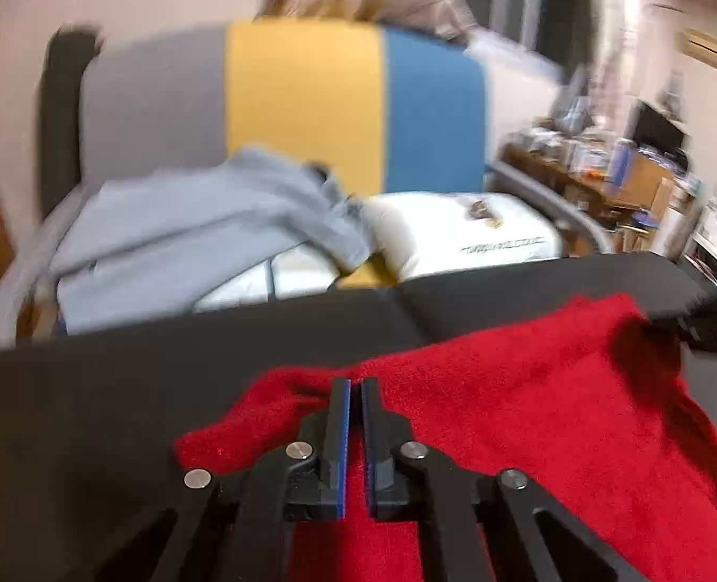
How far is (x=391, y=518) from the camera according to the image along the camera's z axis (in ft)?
0.204

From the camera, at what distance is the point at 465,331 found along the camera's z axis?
11.59 inches

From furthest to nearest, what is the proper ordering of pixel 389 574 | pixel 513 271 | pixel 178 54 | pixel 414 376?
pixel 178 54, pixel 513 271, pixel 414 376, pixel 389 574

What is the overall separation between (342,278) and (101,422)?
1.666ft

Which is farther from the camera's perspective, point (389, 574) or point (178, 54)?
point (178, 54)

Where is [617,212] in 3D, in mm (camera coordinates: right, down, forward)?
(1184, -363, 1098)

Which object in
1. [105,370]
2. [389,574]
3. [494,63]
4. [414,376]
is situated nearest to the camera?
[389,574]

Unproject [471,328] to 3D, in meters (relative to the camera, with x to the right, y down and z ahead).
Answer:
(0.109, 0.036, 0.299)

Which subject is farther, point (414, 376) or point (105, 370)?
point (105, 370)

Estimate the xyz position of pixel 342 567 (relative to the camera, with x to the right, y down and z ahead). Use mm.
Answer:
(-6, 116, 99)

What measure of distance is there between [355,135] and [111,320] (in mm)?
660

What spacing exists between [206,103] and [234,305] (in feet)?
1.858

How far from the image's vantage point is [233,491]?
0.207 feet

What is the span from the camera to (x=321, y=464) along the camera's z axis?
7.3cm

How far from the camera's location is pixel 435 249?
623 millimetres

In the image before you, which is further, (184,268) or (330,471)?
(184,268)

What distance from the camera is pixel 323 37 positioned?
0.609 meters

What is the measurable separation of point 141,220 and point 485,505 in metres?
0.598

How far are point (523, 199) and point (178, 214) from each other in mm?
895

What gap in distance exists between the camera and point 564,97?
3.793 ft

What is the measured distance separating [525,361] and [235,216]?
0.474 metres

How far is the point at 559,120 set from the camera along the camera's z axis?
1.202m

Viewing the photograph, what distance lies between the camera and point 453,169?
879mm
